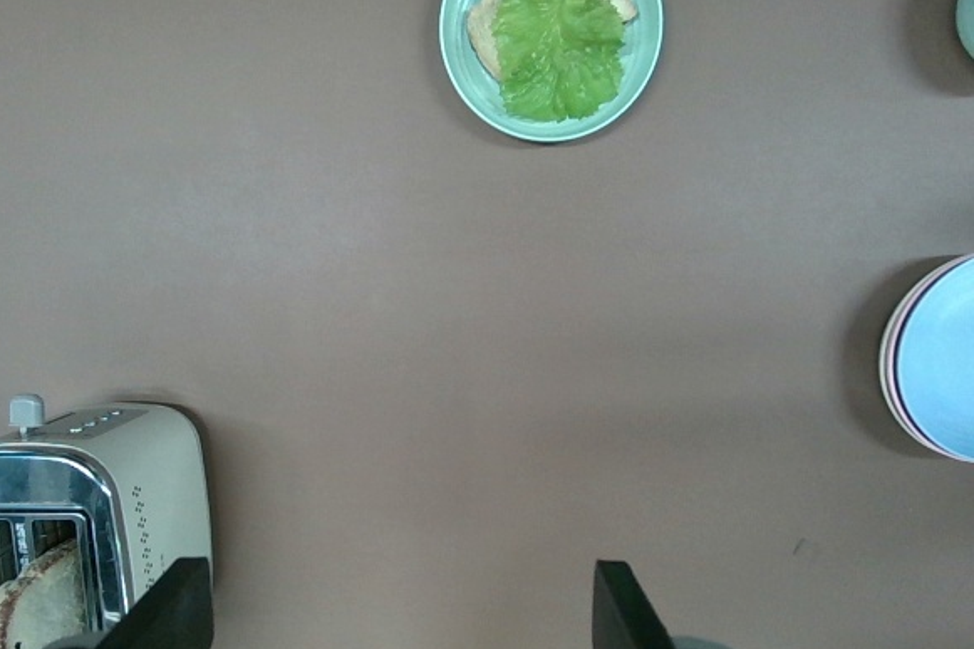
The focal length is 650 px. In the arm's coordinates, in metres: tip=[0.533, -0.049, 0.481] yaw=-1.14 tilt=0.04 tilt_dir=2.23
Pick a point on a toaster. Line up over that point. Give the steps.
Toaster: at (108, 477)
Where the gripper would land: (451, 369)
Error right in the image: about -0.267 m
Error up in the image: about -0.063 m
Image right, in the arm's axes = (cos(yaw), sin(yaw)) = (cos(-1.14), sin(-1.14)) = (0.418, -0.909)
Image up, in the arm's axes = (-sin(yaw), cos(yaw)) = (0.909, 0.418)
Move = error right * image right + error up * image up = -0.267 * (0.418, -0.909) + (-0.063) * (0.909, 0.418) = (-0.169, 0.216) m
Goal = tip + move = (0.533, -0.049) + (-0.169, 0.216) = (0.364, 0.167) m
Distance to move = sqrt((-0.169)^2 + 0.216^2) = 0.274 m
Lined up before moving (within 0.02 m)? 0.274 >= 0.02, so no
